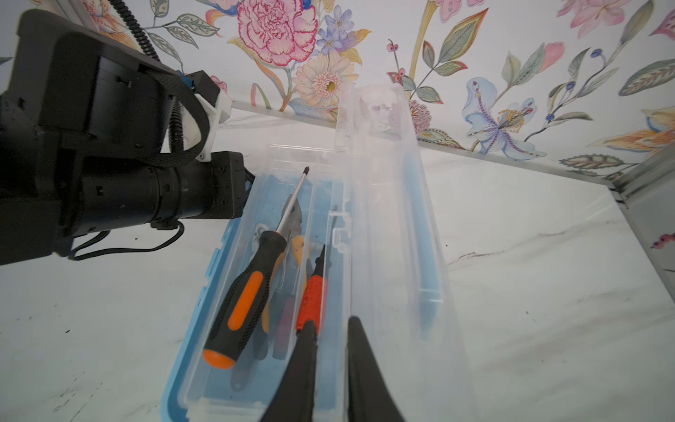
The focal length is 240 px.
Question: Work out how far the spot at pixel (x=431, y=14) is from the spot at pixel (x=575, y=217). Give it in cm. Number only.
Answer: 41.6

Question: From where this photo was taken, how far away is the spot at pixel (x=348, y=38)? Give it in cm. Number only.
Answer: 42.6

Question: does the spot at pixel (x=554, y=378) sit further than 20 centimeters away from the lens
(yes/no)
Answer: Yes

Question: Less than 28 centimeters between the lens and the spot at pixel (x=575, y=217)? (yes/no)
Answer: No

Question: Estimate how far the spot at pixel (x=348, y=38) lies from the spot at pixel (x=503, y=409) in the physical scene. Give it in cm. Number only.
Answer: 54.2

